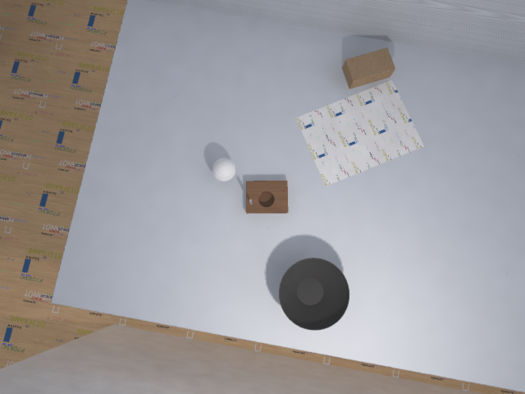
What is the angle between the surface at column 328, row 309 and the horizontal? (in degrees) 53 deg
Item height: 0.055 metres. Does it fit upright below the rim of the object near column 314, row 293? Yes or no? yes
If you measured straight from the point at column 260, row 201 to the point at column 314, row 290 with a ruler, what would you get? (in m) 0.273 metres
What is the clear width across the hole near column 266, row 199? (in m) 0.043 metres
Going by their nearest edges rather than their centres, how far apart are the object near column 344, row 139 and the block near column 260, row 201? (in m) 0.092 metres
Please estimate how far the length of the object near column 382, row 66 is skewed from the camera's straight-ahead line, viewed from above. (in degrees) 73 deg
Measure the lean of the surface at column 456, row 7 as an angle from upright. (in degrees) 0 deg
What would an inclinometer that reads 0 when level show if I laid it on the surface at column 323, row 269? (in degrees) 56 deg
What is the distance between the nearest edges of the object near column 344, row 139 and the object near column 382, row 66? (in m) 0.009 metres
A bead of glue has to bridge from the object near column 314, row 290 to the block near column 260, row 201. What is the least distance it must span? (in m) 0.140 metres
